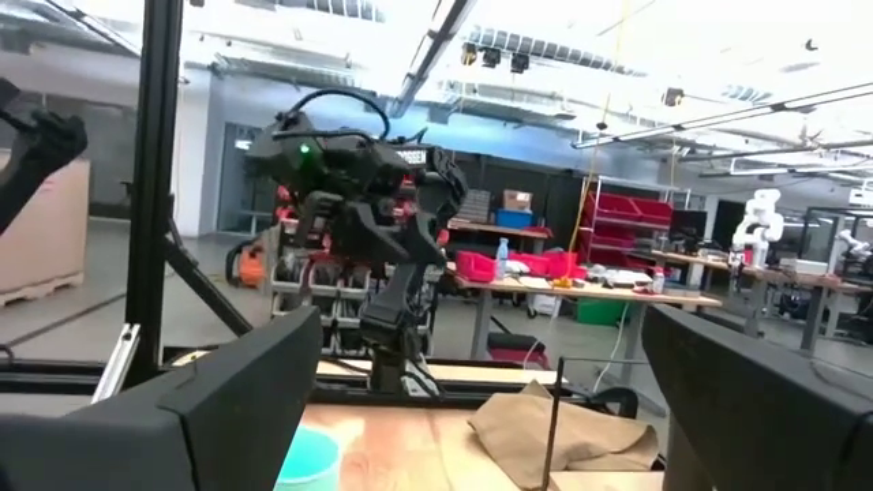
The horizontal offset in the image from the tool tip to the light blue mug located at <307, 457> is 13.7cm left.
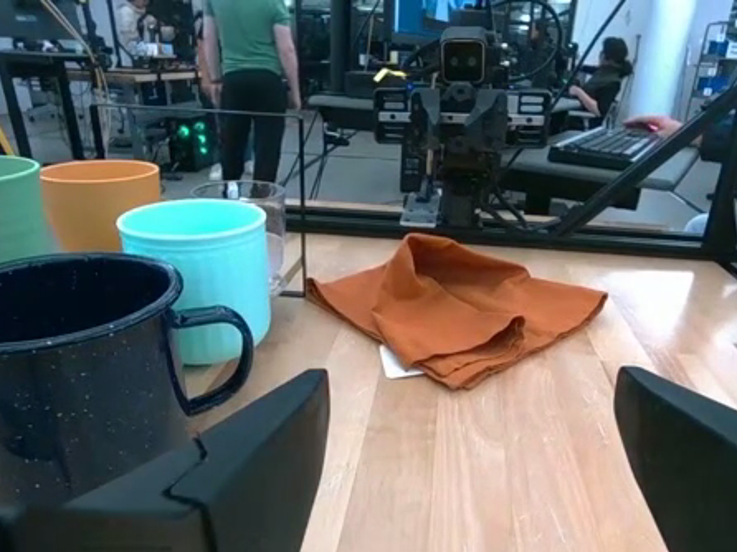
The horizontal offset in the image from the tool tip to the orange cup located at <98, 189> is 23.1cm left.
